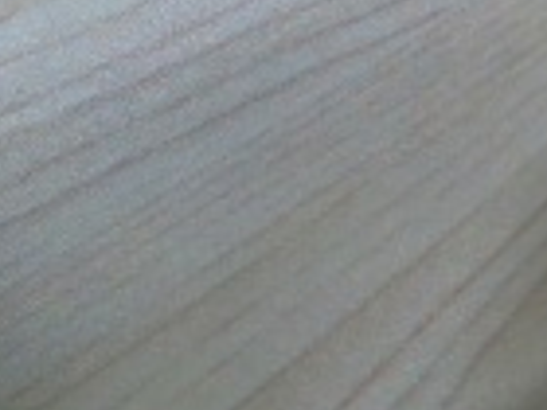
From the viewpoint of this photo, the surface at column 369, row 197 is 10.0 centimetres away.
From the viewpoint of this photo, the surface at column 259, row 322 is 9.4 centimetres away.
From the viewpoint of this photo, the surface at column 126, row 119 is 9.9 centimetres away.
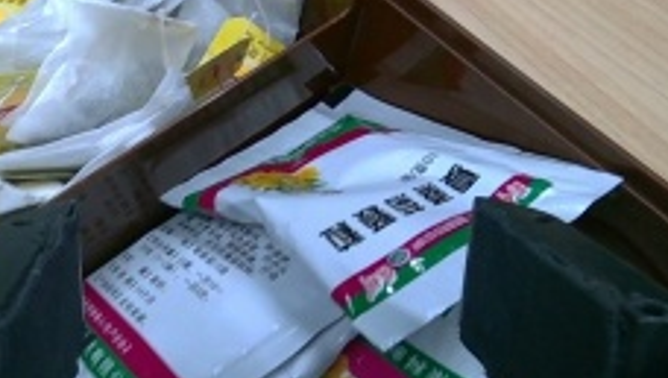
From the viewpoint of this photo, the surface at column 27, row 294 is 6.9 centimetres away.
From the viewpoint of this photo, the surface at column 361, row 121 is 18.4 centimetres away.
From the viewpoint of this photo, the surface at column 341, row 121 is 18.5 centimetres away.
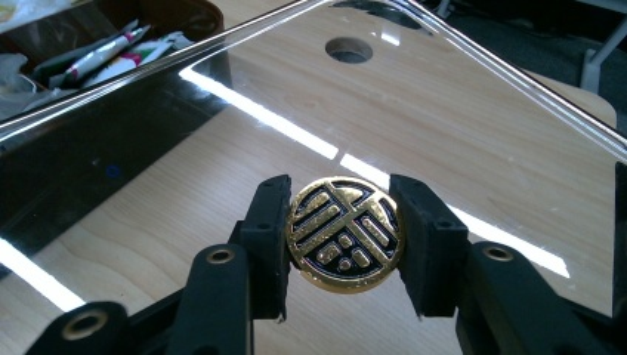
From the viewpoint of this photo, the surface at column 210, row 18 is 25.0 centimetres away.
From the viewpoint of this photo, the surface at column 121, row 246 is 18.9 centimetres away.
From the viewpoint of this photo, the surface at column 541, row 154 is 26.0 centimetres away.
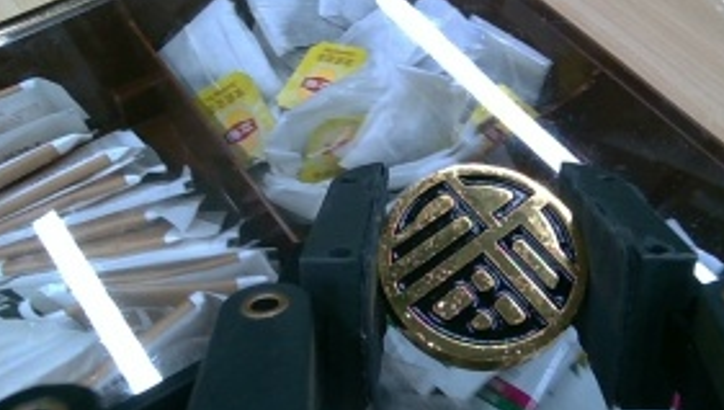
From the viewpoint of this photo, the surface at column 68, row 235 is 17.4 centimetres away.
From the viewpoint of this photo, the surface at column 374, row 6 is 23.9 centimetres away.
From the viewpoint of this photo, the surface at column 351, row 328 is 7.5 centimetres away.
